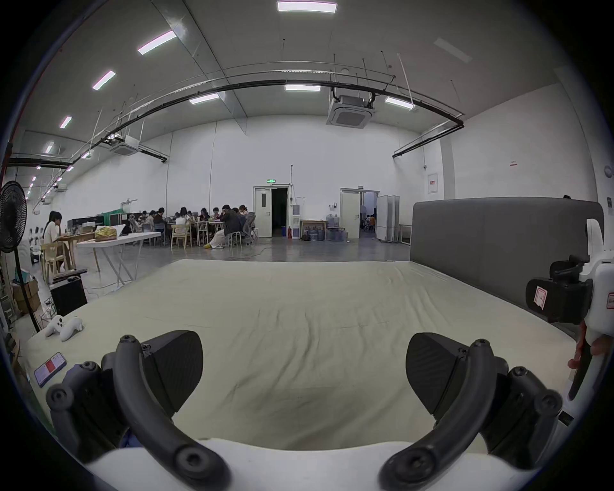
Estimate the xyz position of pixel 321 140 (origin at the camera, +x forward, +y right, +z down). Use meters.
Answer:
(6.855, 0.605, -4.503)

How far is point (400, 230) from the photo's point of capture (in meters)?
6.74

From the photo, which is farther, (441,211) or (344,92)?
(344,92)

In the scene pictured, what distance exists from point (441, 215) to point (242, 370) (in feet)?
4.52

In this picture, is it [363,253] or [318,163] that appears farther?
[318,163]

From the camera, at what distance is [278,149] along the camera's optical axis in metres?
6.82

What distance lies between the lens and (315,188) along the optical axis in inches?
282.72

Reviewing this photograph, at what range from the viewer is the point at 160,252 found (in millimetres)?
3928

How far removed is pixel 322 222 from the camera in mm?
6832

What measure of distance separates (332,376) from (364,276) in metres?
0.76

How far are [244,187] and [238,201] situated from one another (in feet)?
2.20

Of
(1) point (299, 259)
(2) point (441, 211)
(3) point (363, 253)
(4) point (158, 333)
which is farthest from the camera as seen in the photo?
(3) point (363, 253)

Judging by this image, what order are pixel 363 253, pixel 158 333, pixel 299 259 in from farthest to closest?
1. pixel 363 253
2. pixel 299 259
3. pixel 158 333

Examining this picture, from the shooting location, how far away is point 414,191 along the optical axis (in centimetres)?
740.8

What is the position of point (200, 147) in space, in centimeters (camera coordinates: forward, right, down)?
(646.4, -476.2, -444.9)

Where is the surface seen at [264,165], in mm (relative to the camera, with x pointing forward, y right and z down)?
(6890, -1742, -3336)

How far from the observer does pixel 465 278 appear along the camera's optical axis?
811 mm

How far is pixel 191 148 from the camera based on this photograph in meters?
6.41

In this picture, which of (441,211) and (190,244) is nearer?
(441,211)

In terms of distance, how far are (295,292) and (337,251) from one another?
4147 millimetres

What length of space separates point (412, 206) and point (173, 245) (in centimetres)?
973.1

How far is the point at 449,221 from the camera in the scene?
95.0cm

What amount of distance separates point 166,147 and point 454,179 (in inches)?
528.72
